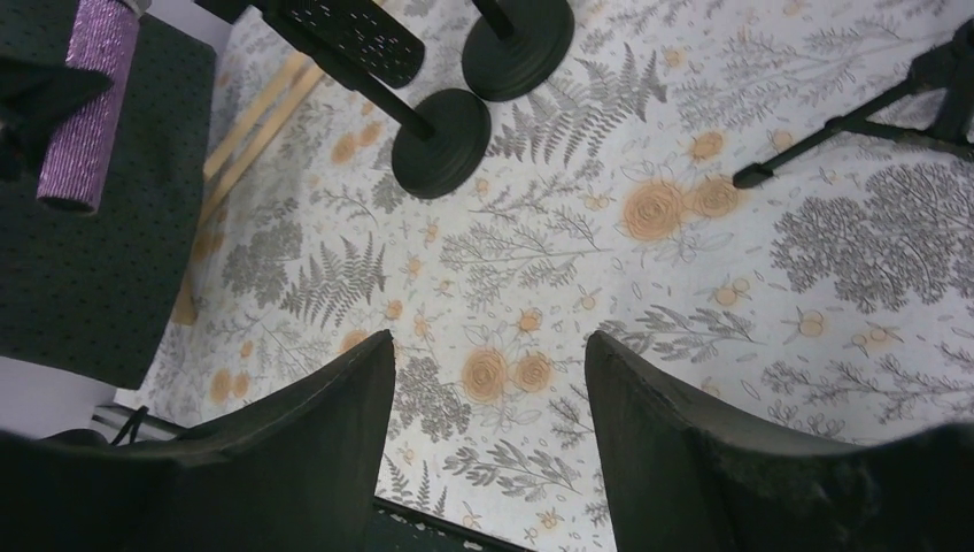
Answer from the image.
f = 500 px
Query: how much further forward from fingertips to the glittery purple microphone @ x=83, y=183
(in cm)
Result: The glittery purple microphone @ x=83, y=183: 21.0 centimetres.
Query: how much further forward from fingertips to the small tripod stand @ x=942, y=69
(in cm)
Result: The small tripod stand @ x=942, y=69: 11.8 centimetres.
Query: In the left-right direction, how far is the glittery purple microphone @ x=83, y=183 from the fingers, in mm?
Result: Maybe 305 millimetres to the left.
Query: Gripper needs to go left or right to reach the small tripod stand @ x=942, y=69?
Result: Should be right.
